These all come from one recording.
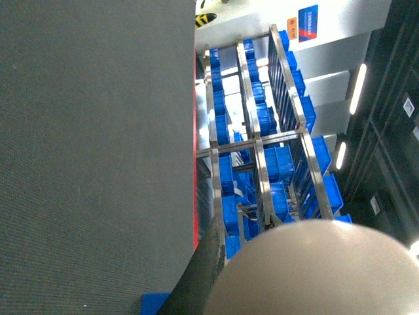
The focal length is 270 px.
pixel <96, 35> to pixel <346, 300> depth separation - 30 centimetres
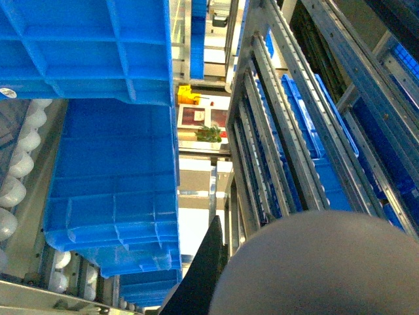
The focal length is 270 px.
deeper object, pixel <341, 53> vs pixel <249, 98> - pixel <249, 98>
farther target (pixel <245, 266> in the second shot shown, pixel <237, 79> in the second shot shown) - pixel <237, 79> in the second shot shown
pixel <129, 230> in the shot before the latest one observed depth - 35 centimetres
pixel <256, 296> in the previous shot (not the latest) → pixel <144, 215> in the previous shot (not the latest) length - 35 centimetres
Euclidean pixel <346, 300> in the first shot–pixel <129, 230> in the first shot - 33 centimetres
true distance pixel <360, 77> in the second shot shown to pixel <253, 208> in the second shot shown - 66 centimetres
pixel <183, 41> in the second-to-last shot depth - 84 centimetres
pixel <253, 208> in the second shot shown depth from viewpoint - 104 centimetres
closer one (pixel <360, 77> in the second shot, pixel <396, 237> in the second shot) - pixel <396, 237> in the second shot
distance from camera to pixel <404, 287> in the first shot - 6 centimetres
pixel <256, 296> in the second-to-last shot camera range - 7 centimetres
